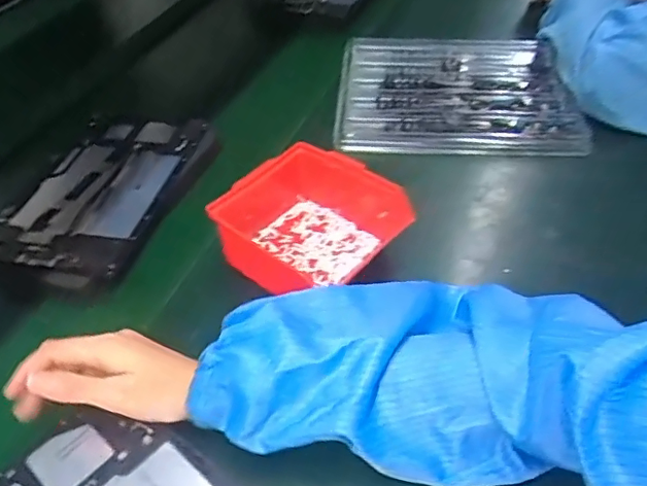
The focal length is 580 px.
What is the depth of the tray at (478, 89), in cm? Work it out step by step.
Edge pixels: (333, 124), (590, 127)
Physical size ≈ 31.1 cm
Size in the image = √((590 − 333)² + (127 − 124)²) = 257 px
Distance from the camera = focal length × physical size ÷ size in the image = 580 × 31.1 ÷ 257 = 70.2 cm
